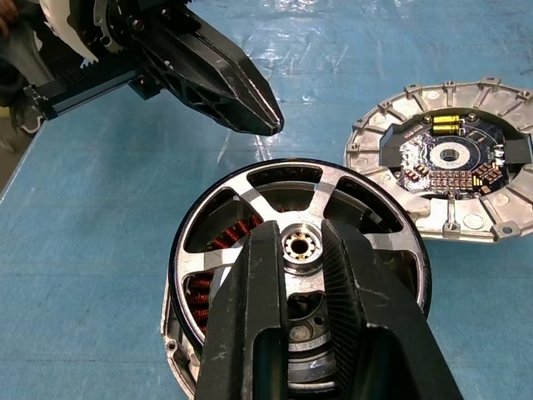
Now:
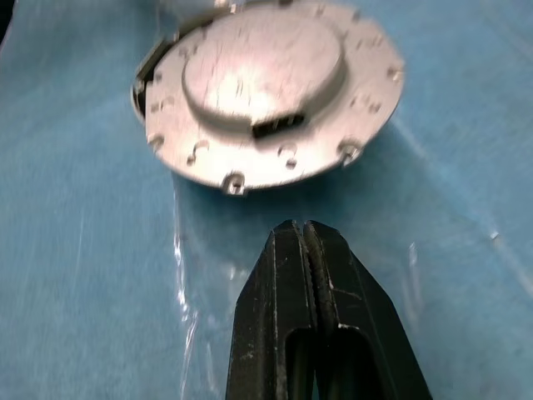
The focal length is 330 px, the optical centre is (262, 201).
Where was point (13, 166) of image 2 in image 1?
[33, 273]
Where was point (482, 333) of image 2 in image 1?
out of view
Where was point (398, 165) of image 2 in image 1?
out of view
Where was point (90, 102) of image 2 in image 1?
[133, 217]
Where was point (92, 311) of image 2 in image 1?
out of view
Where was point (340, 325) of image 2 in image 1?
on the gripper
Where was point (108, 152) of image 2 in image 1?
[135, 302]
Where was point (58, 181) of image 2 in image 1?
[73, 320]
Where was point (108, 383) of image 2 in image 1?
out of view
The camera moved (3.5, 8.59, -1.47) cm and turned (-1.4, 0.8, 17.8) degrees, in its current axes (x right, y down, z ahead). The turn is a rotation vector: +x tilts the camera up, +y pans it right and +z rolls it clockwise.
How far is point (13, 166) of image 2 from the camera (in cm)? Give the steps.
Match in image 1: (33, 273)
Lens distortion: small
With the camera's turn undone = (33, 273) rotated by (1.4, -0.8, -17.8) degrees = (60, 333)
Shift in y = 333 - 166 = 167 px
Pixels from centre = 333 - 201 = 132 px
Depth = (focal length * move down - pixels from centre * move ahead) / shift = (330 * 8.59 - 132 * (-1.47)) / 167 = (2834.7 - (-194.04)) / 167 = 3028.74 / 167 = 18.1 cm
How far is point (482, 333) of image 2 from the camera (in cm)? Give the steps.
Match in image 1: out of view, so can't triangulate
Depth: about 9.9 cm
